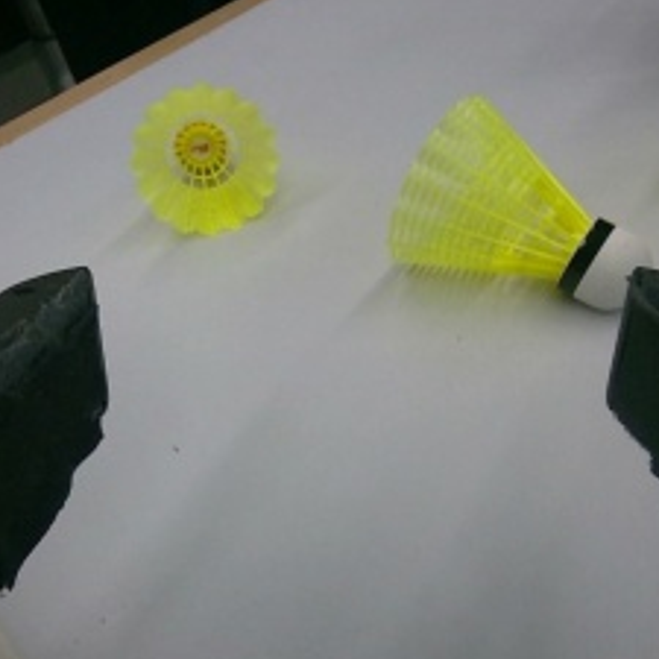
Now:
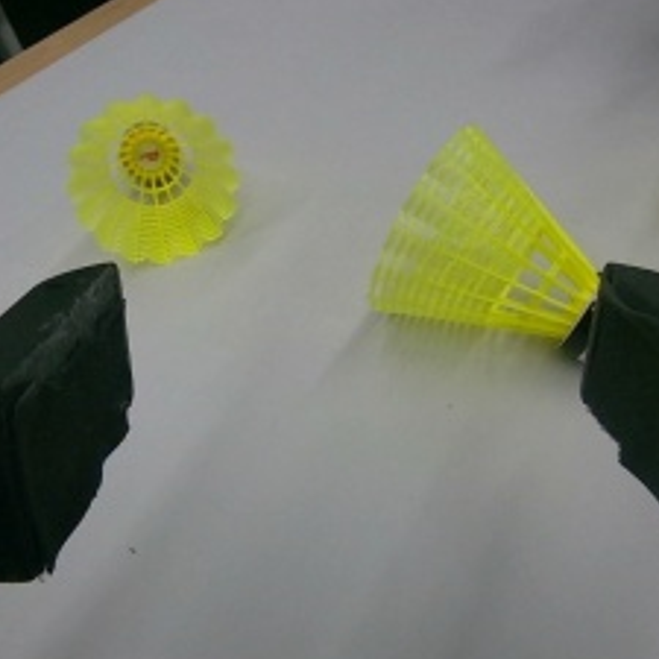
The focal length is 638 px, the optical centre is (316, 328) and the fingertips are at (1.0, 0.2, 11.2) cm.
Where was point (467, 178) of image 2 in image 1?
[473, 134]
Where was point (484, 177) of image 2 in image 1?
[488, 134]
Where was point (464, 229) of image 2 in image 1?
[470, 177]
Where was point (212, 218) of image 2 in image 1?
[254, 196]
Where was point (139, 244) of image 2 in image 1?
[188, 219]
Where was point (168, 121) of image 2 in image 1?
[218, 112]
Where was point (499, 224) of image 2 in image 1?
[501, 173]
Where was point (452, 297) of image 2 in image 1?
[461, 240]
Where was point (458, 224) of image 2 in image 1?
[465, 172]
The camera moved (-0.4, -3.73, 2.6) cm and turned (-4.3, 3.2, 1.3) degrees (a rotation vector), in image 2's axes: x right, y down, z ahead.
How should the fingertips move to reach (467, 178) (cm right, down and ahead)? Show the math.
In image 1: (473, 134)
Lens distortion: small
With the camera's turn undone = (473, 134) rotated by (4.3, -3.2, -1.3) degrees = (434, 80)
Disparity in y = 80 − 178 = -98 px
Pixels from centre = 80 − 328 = -248 px
Depth = (focal length × move down − pixels from centre × move ahead) / disparity = (638 × (-3.73) − (-248) × 2.6) / (-98) = (-2379.74 − (-644.8)) / (-98) = -1734.94 / (-98) = 17.7 cm
Right of the camera = (x − centre x) × depth / focal length = (467 − 316) × 17.7 / 638 = 4.2 cm
Down from the camera = (y − centre y) × depth / focal length = (178 − 328) × 17.7 / 638 = -4.2 cm
From the fingertips = (right, down, depth) − fingertips = (4.2, -4.2, 17.7) − (1.0, 0.2, 11.2) = (3.2, -4.4, 6.5) cm
Would closing now pinch that exact spot? no
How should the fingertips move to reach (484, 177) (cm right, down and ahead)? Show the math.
In image 1: (488, 134)
Lens distortion: small
With the camera's turn undone = (488, 134) rotated by (4.3, -3.2, -1.3) degrees = (449, 80)
Disparity in y = 80 − 177 = -97 px
Pixels from centre = 80 − 328 = -248 px
Depth = (focal length × move down − pixels from centre × move ahead) / disparity = (638 × (-3.73) − (-248) × 2.6) / (-97) = (-2379.74 − (-644.8)) / (-97) = -1734.94 / (-97) = 17.9 cm
Right of the camera = (x − centre x) × depth / focal length = (484 − 316) × 17.9 / 638 = 4.7 cm
Down from the camera = (y − centre y) × depth / focal length = (177 − 328) × 17.9 / 638 = -4.2 cm
From the fingertips = (right, down, depth) − fingertips = (4.7, -4.2, 17.9) − (1.0, 0.2, 11.2) = (3.7, -4.4, 6.7) cm
Would closing now pinch that exact spot? no
